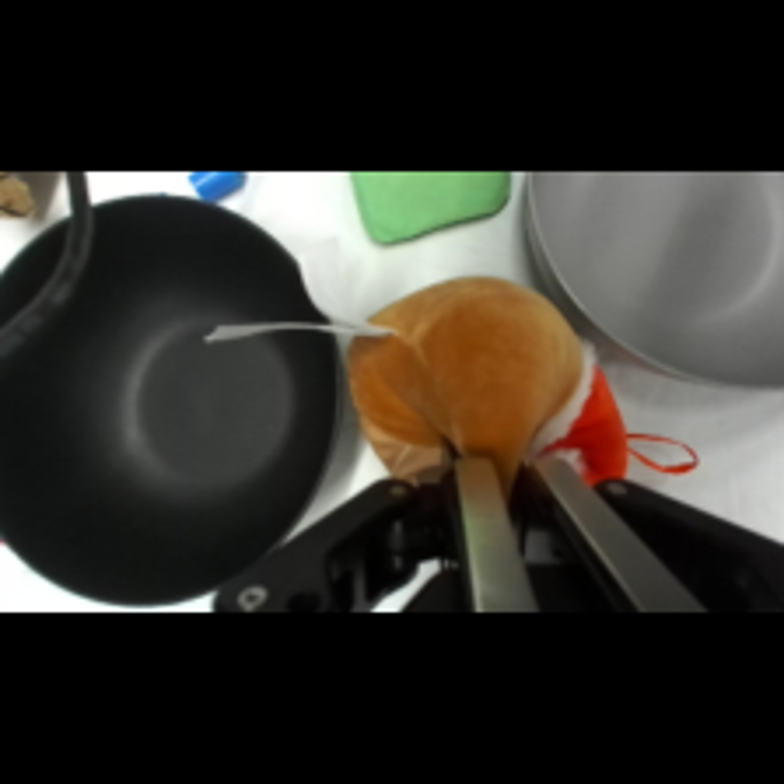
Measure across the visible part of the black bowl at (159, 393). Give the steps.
Real size ~ 17.6 cm
Edge pixels: (66, 586), (271, 239)
Size in pixels = sqrt((271 - 66)**2 + (586 - 239)**2) = 403 px
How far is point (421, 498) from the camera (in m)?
0.110
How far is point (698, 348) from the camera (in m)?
0.198
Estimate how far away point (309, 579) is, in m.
0.080
